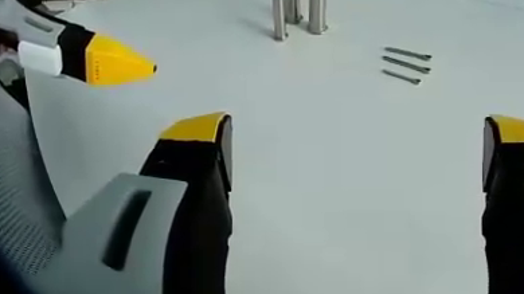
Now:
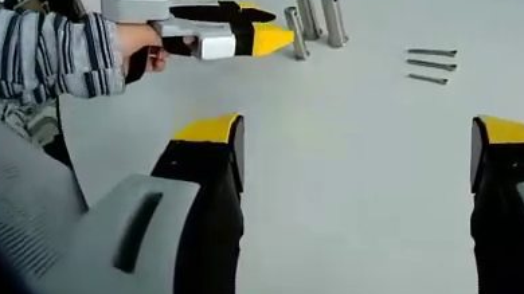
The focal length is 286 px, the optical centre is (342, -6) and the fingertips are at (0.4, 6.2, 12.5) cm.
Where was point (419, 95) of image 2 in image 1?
[391, 92]
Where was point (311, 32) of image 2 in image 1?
[291, 16]
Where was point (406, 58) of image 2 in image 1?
[382, 54]
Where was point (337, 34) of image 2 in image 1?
[318, 21]
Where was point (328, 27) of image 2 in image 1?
[310, 13]
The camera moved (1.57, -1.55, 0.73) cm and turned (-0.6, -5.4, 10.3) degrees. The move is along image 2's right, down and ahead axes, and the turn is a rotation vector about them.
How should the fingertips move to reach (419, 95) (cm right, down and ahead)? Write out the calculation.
In image 1: (391, 92)
Lens distortion: too large to triangulate
Depth ≈ 23.7 cm
Right of the camera ≈ 6.8 cm
Down from the camera ≈ 9.1 cm
From the fingertips = (right, down, depth) - fingertips = (6.8, 9.1, 23.7) - (0.4, 6.2, 12.5) = (6.4, 2.9, 11.2) cm
Between the fingers? no
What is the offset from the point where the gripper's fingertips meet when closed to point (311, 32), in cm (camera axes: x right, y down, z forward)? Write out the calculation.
In image 1: (291, 16)
Lens distortion: small
With the camera's turn undone = (291, 16) rotated by (0.6, 5.4, -10.3) degrees = (323, 19)
Disparity in y = 19 - 32 = -13 px
Pixels from centre = 19 - (-6) = 25 px
Depth = (focal length · move down - pixels from centre · move ahead) / disparity = (286 · (-1.55) - 25 · 0.73) / (-13) = (-443.3 - 18.25) / (-13) = -461.55 / (-13) = 35.5 cm
Right of the camera ≈ -4.0 cm
Down from the camera ≈ 4.8 cm
From the fingertips = (right, down, depth) - fingertips = (-4.0, 4.8, 35.5) - (0.4, 6.2, 12.5) = (-4.4, -1.4, 23.0) cm
Between the fingers? no
